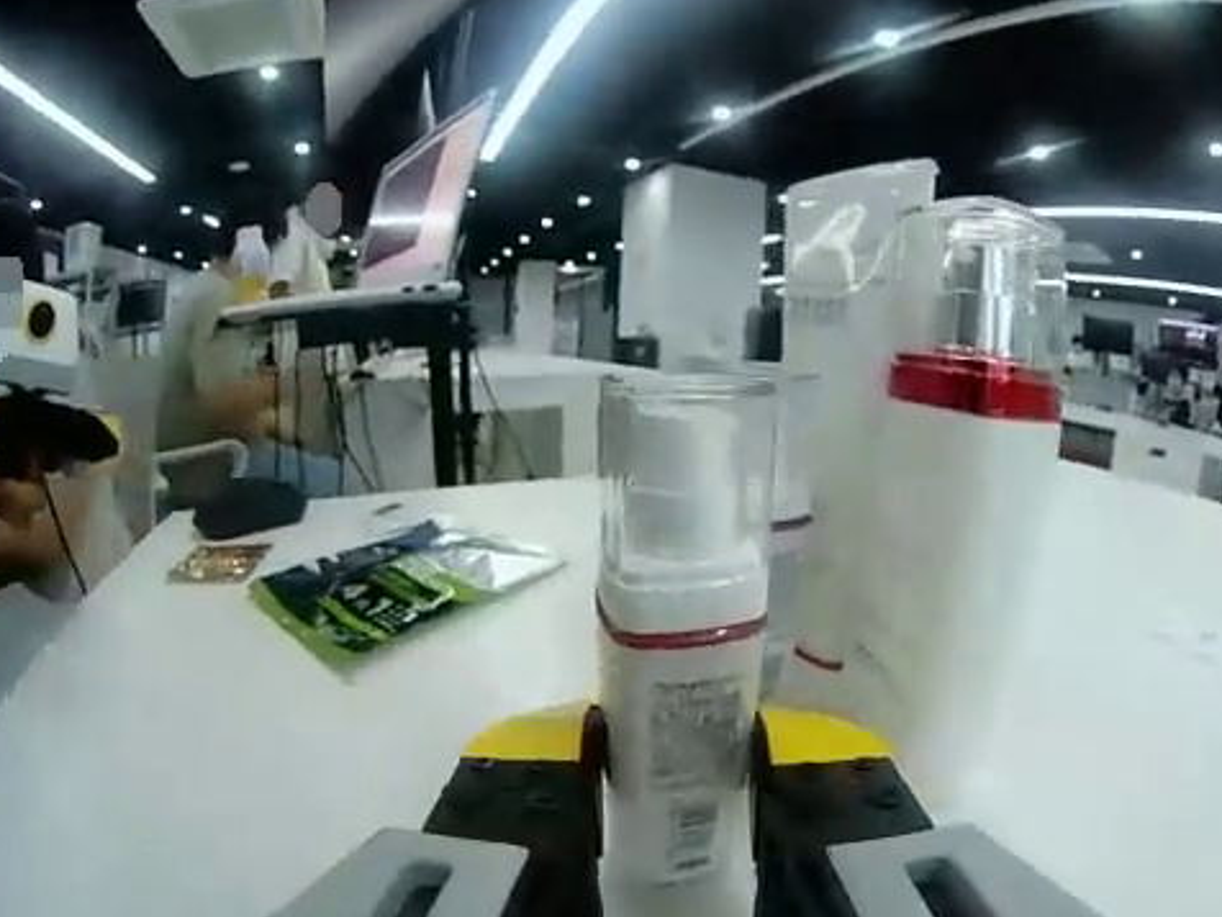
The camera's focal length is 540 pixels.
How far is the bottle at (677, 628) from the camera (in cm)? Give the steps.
Physical size ≈ 2.7 cm
Edge pixels: (598, 628), (763, 630)
Size in pixels = √((763 - 598)² + (630 - 628)²) = 165 px
Depth = focal length × physical size / size in pixels = 540 × 2.7 / 165 = 8.8 cm
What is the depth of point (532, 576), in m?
0.290
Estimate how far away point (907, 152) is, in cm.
360.9
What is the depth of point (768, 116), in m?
3.490
